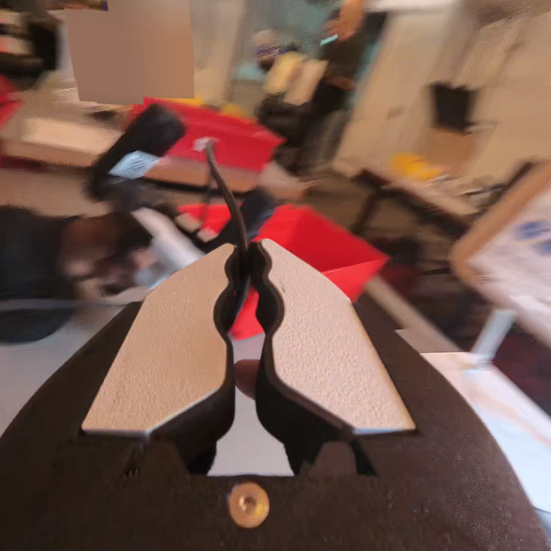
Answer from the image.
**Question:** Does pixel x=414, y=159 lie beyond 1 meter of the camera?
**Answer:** yes

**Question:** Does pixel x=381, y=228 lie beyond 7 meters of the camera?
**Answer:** no

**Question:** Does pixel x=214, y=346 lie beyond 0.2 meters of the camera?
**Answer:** no

